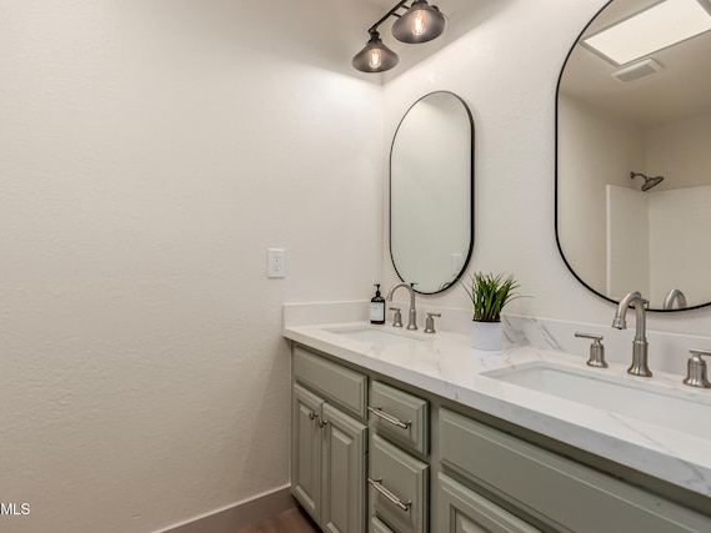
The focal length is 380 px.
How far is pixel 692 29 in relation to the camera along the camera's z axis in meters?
1.05

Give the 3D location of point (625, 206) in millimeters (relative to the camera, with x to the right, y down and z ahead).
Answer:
(799, -178, 1170)

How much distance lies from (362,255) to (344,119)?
0.70m

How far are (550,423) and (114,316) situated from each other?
1430mm

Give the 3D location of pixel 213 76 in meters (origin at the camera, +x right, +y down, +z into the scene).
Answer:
(-0.60, -0.80, 1.60)

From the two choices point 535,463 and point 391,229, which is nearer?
point 535,463

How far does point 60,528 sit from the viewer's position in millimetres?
1293

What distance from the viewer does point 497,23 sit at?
5.01 ft

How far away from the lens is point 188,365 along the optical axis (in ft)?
5.03

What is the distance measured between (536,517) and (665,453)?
286 mm

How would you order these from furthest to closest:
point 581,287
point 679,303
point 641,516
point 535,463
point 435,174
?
point 435,174 > point 581,287 > point 679,303 > point 535,463 > point 641,516

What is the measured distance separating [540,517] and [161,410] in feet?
4.39

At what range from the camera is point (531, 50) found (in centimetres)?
140

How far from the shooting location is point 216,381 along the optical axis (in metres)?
1.59

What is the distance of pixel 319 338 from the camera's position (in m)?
1.47

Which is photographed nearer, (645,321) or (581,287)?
(645,321)

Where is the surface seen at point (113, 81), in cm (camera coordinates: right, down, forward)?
(-91, -69, 140)

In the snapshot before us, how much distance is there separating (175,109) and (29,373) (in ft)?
3.60

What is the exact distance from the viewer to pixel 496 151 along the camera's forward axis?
1525 mm

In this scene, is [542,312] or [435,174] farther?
[435,174]

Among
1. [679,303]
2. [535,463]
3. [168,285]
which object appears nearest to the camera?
[535,463]

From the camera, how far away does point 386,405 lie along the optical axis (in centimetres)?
115

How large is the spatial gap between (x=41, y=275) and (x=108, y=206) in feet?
1.04
